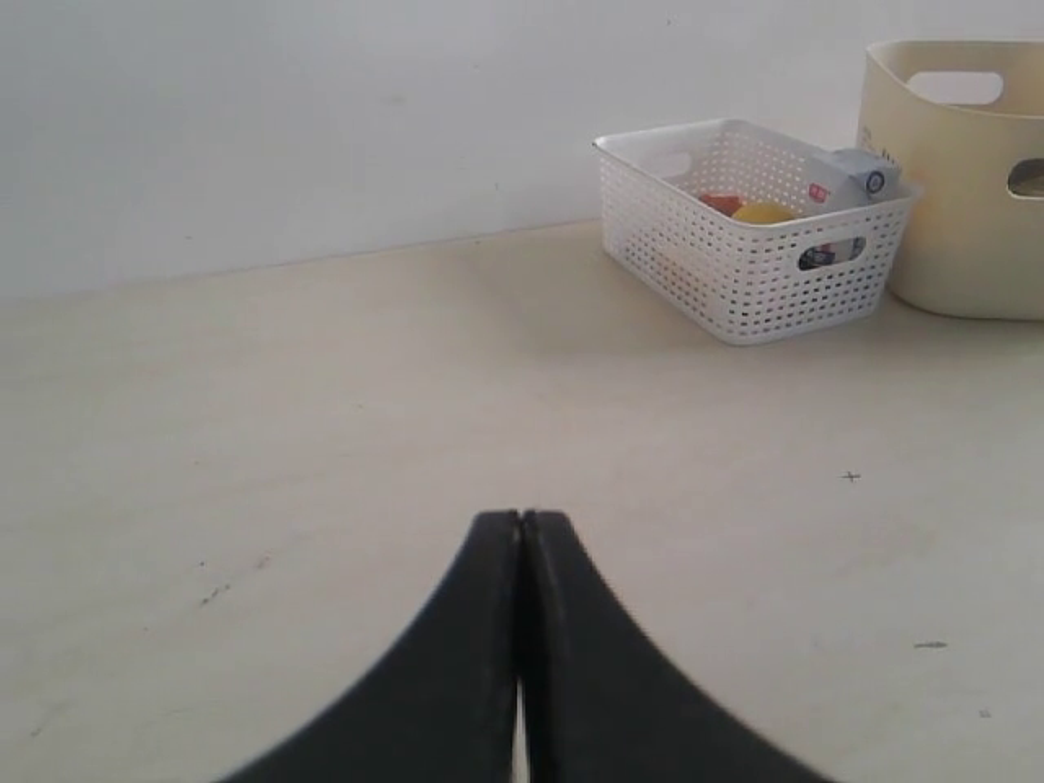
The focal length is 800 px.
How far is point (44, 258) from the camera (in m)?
0.610
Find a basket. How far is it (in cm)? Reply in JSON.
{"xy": [729, 273], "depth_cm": 51.3}
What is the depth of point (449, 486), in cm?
42.3
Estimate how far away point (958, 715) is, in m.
0.305
